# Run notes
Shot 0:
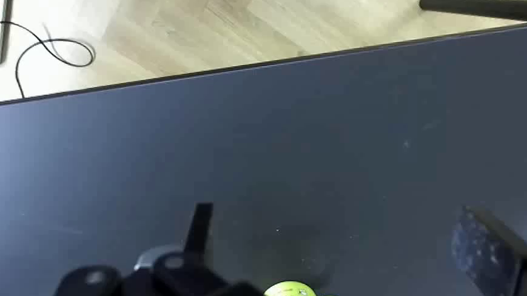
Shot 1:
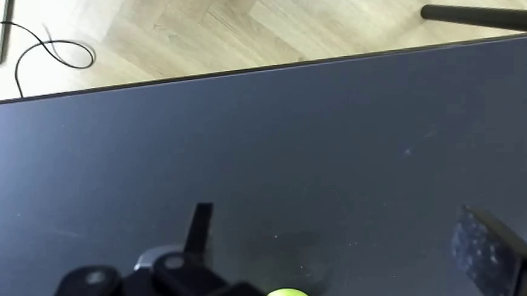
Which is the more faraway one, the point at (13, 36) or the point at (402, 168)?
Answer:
The point at (13, 36).
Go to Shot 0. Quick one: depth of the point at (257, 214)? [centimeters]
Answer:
55.6 centimeters.
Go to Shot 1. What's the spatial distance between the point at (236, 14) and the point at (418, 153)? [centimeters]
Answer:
87.0 centimeters.
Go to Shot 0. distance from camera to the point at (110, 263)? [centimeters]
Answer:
54.9 centimeters.
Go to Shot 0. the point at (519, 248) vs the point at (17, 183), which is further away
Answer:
The point at (17, 183).
